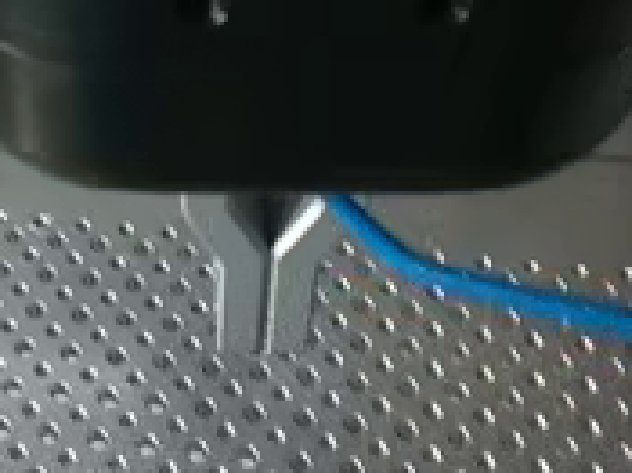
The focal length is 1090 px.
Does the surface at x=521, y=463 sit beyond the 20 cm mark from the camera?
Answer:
yes
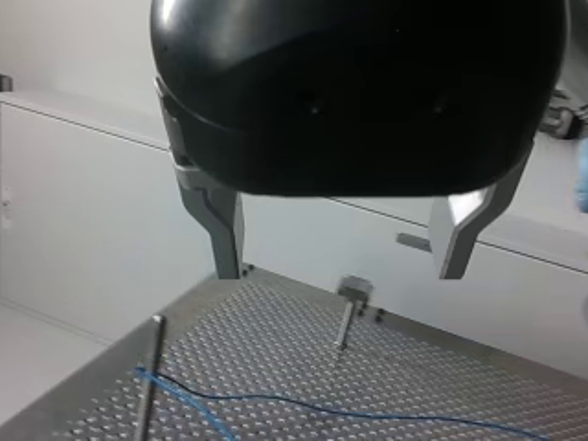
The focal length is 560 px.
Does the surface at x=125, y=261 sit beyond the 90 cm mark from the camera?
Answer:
yes
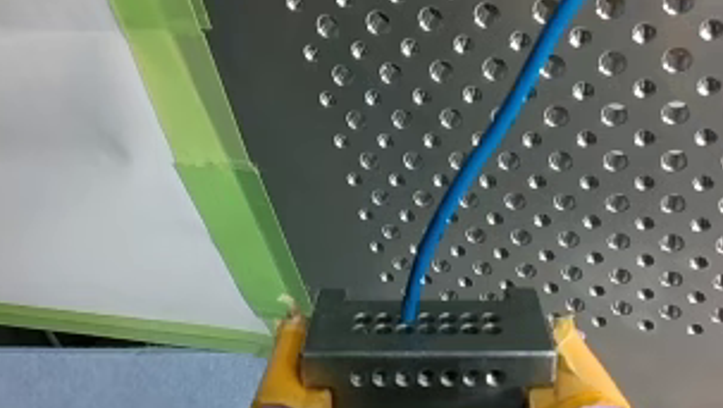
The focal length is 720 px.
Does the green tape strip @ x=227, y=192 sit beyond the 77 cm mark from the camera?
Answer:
no
